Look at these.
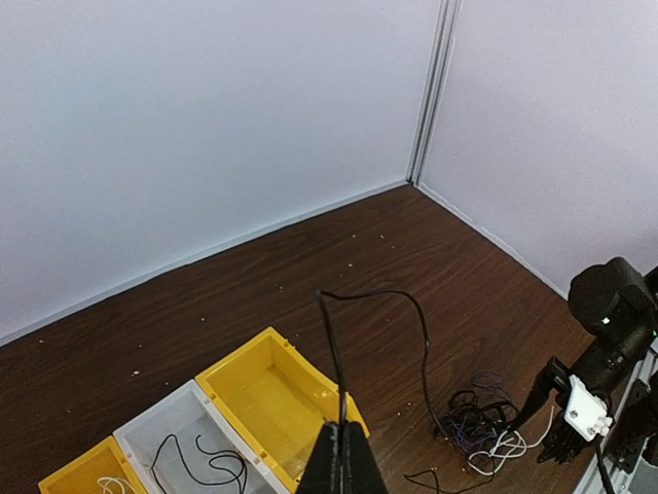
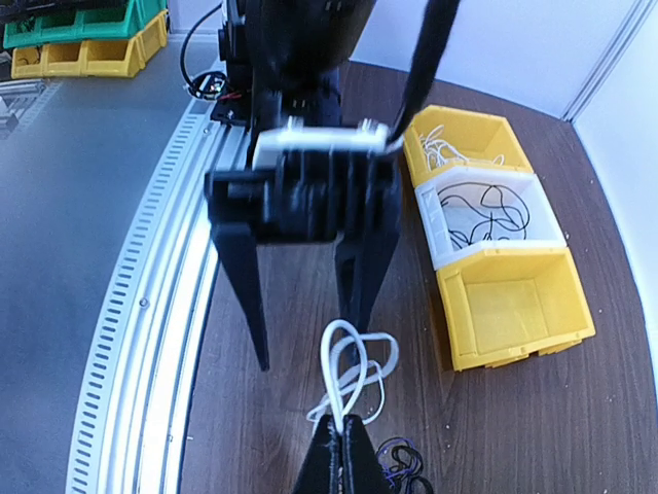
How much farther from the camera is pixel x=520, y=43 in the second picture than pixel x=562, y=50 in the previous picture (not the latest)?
12.2 cm
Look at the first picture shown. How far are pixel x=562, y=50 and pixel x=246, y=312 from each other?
Roughly 75.3 cm
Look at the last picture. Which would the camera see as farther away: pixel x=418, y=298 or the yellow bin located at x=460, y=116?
The yellow bin located at x=460, y=116
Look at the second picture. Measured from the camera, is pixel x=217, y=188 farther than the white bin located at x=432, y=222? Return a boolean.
False
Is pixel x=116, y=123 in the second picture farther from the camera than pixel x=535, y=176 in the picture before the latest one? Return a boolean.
False
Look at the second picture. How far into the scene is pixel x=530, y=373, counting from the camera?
Roughly 37.5 cm
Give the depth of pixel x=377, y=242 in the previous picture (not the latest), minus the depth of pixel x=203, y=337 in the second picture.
35.0 cm
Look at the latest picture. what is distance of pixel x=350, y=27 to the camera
Roughly 14.0 cm
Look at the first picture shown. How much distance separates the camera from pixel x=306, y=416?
Roughly 41.9 cm
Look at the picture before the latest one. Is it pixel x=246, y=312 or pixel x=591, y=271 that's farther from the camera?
Pixel x=246, y=312
